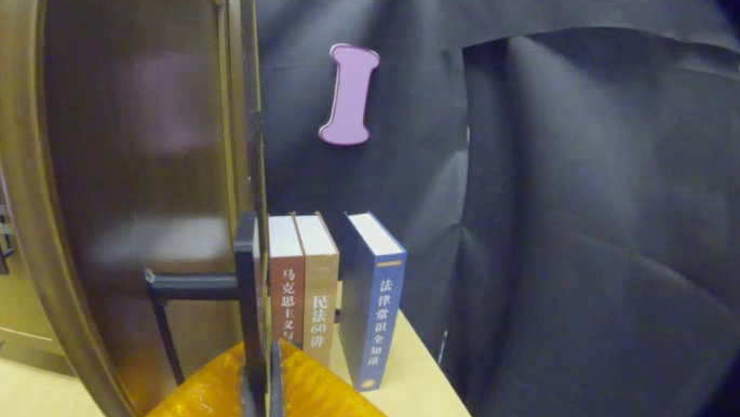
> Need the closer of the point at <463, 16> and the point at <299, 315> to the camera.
the point at <299, 315>
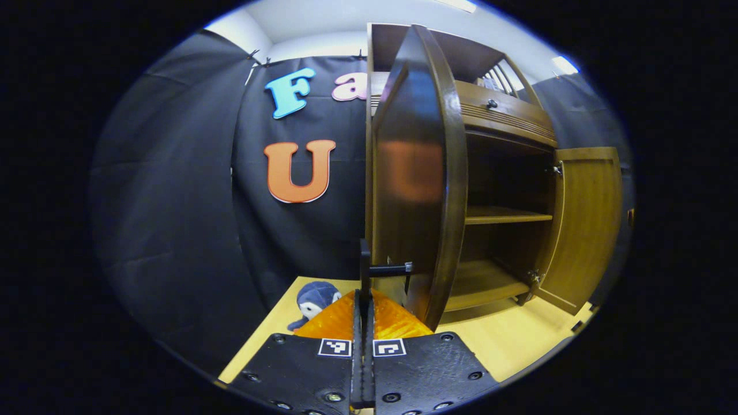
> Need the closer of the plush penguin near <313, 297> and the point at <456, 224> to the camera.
the point at <456, 224>
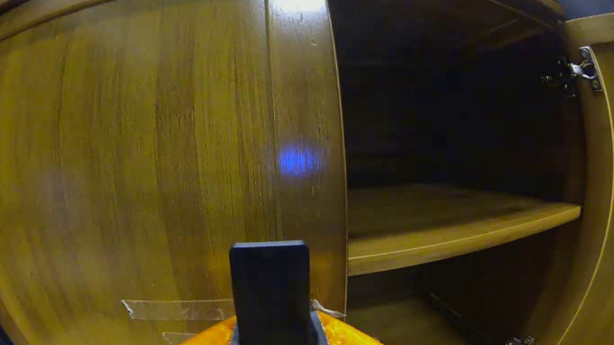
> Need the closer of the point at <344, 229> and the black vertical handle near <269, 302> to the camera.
the black vertical handle near <269, 302>
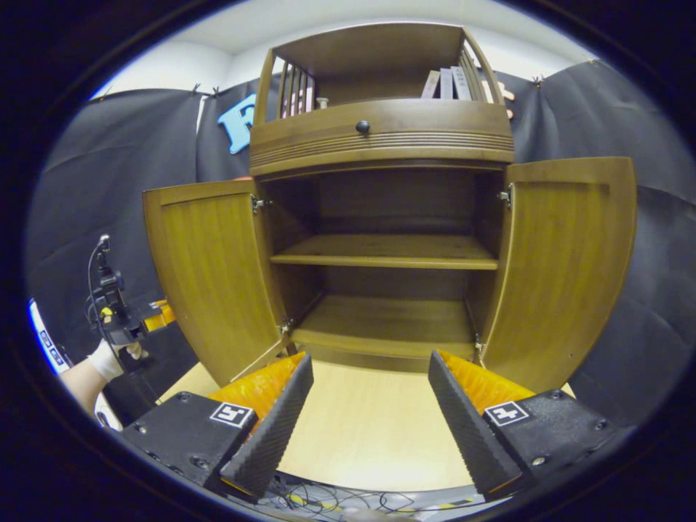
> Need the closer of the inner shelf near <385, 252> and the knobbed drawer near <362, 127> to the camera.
the knobbed drawer
